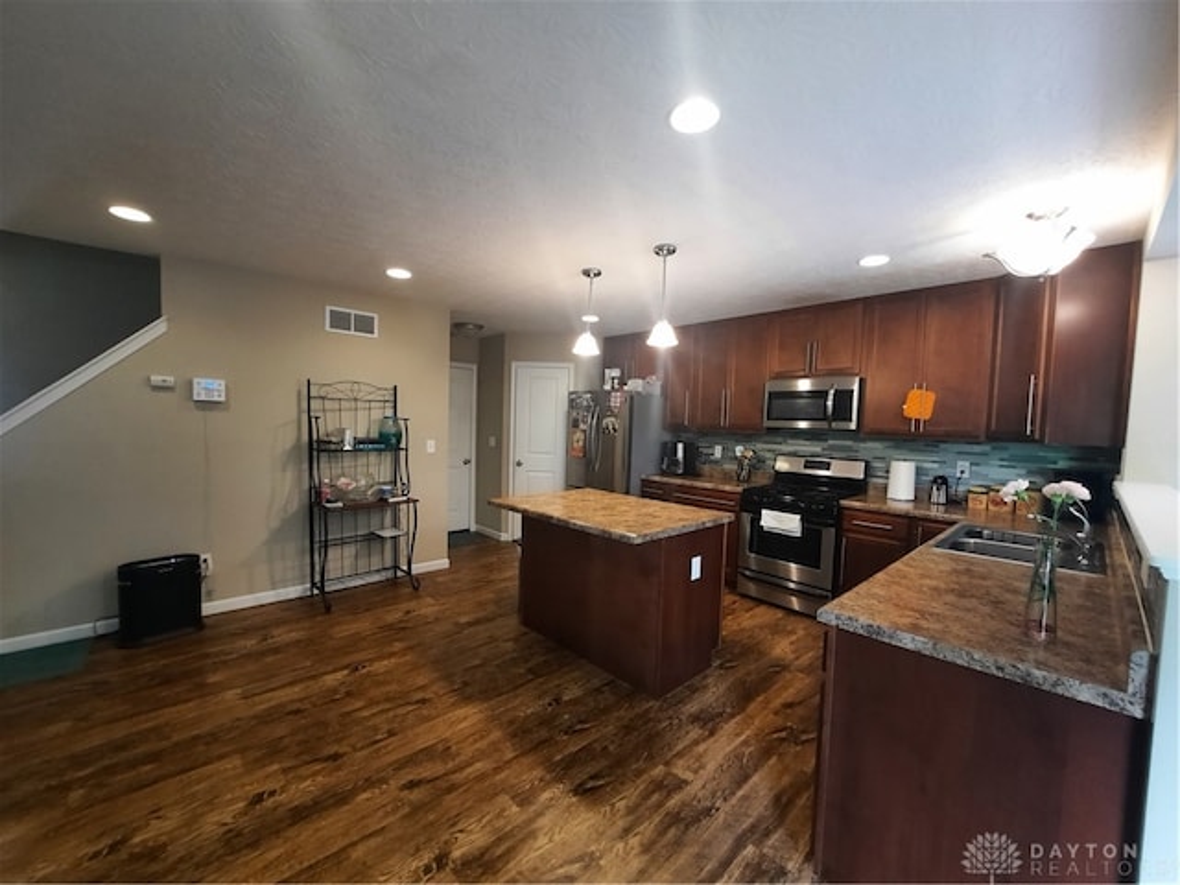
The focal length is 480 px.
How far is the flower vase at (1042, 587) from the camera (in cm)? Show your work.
Edges: (1044, 533), (1041, 641)
Real span ~ 28.3 cm
Span in the image = sqrt((1044 - 1041)**2 + (641 - 533)**2) = 108 px
Depth = focal length * real span / span in the image = 480 * 28.3 / 108 = 125.8 cm
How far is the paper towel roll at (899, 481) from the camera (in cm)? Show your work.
Edges: (901, 459), (901, 501)
Real span ~ 30.6 cm
Span in the image = 501 - 459 = 42 px
Depth = focal length * real span / span in the image = 480 * 30.6 / 42 = 349.7 cm
